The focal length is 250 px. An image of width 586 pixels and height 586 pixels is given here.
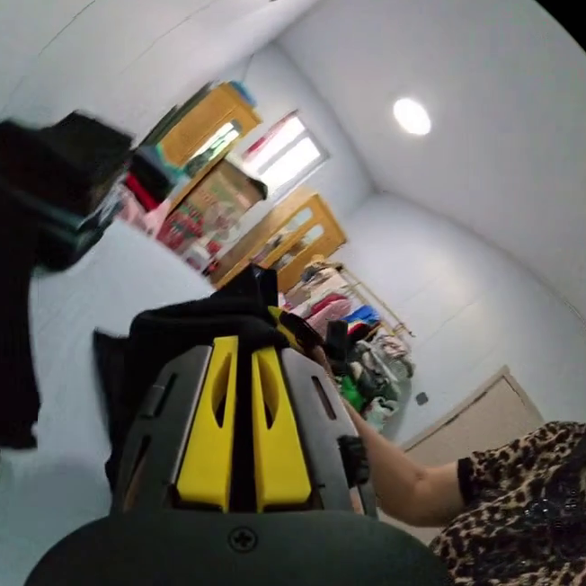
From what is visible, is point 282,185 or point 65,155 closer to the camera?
point 65,155

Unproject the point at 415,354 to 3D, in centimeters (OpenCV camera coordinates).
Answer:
(146.4, 65.6, 278.9)

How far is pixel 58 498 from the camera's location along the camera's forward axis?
161mm

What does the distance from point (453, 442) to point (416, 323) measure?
1464mm

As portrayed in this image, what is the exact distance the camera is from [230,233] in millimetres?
3012

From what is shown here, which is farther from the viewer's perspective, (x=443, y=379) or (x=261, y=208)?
(x=261, y=208)

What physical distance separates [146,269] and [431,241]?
3941mm

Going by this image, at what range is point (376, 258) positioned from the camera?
13.230 ft

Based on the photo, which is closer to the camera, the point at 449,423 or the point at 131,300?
the point at 131,300

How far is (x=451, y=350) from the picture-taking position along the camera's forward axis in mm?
2581

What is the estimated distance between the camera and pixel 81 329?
40.7 cm

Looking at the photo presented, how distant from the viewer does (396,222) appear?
4319 mm

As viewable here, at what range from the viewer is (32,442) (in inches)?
7.24

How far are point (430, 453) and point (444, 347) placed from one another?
1169mm

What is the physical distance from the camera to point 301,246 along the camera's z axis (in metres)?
4.508

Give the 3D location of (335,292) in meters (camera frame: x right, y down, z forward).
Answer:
(0.536, -0.013, 3.209)

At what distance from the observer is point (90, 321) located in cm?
44.4

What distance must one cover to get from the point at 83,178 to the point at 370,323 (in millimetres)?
2777

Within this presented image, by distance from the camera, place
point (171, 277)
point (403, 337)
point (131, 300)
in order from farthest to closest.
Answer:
1. point (403, 337)
2. point (171, 277)
3. point (131, 300)

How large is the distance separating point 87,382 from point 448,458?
2.859 metres

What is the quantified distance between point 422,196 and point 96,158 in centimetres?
460.7

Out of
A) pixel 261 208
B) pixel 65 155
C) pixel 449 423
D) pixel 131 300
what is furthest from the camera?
pixel 261 208

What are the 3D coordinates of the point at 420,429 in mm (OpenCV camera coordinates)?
(1393, 1321, 2254)
